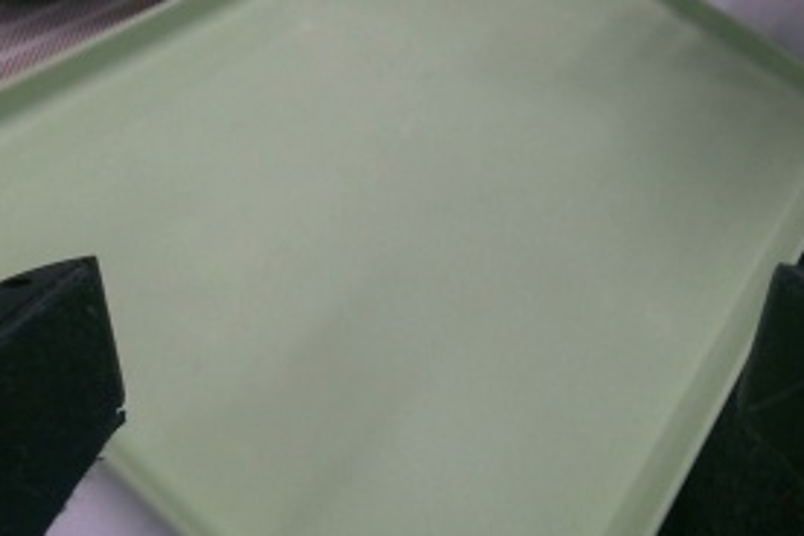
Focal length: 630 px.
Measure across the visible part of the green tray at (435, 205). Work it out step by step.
Real size ≈ 27.4 cm
Edge pixels: (25, 75), (700, 438)
Size in pixels = sqrt((700 - 25)^2 + (438 - 75)^2) = 766 px
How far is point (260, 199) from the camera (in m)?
0.236
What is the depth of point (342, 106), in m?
0.267
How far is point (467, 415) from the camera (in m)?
0.211
